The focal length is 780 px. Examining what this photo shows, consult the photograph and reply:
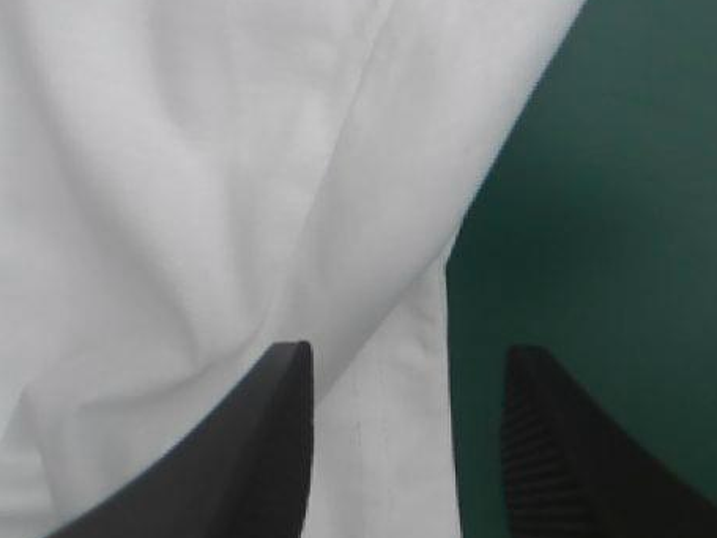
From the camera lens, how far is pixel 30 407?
199 mm

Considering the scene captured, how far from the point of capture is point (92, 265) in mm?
190

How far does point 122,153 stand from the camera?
0.598 ft

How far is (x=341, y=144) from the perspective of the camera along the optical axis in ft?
0.576

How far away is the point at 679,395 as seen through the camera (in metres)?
0.181

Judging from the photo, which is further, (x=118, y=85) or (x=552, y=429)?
(x=118, y=85)

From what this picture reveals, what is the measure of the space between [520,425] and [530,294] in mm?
76

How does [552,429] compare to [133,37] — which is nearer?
[552,429]

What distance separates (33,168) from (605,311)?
0.137 metres

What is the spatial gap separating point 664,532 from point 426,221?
0.346ft

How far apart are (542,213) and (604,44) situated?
3.9 cm

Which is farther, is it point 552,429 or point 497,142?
point 497,142

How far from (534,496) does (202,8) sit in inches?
4.94

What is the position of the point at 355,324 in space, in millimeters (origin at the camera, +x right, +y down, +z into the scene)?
(-1, 13, 181)

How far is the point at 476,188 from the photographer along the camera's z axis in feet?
0.574

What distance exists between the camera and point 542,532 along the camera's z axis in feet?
0.320

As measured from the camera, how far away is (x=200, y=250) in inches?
7.20

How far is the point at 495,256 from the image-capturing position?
17.8 cm

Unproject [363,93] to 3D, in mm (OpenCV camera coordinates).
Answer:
(1, -39, 173)

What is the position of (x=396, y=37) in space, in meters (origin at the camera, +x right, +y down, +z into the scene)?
(0.008, -0.051, 0.168)

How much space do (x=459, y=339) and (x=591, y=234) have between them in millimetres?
39
